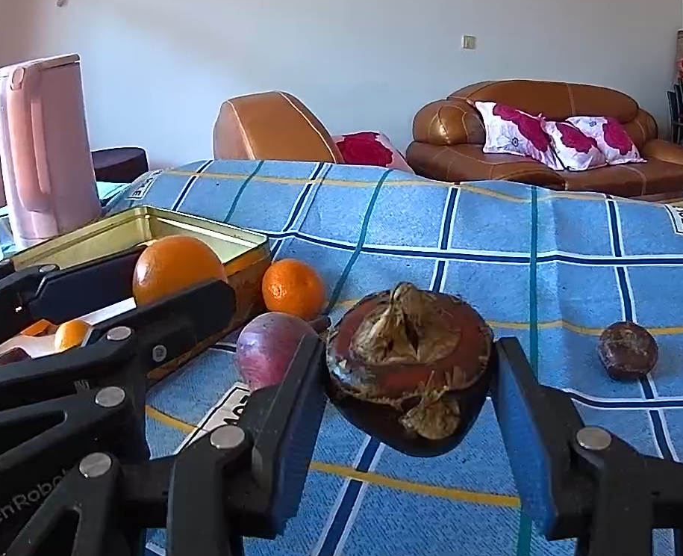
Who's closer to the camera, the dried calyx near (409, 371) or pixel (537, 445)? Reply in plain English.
Comparing how far the dried calyx near (409, 371) and pixel (537, 445) are from the camera, the nearer is pixel (537, 445).
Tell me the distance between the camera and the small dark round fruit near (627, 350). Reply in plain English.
From the viewpoint of this photo, the small dark round fruit near (627, 350) is 243 mm away.
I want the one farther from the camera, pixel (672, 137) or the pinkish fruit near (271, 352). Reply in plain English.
Between pixel (672, 137) and the pinkish fruit near (271, 352), the more distant from the lens is pixel (672, 137).
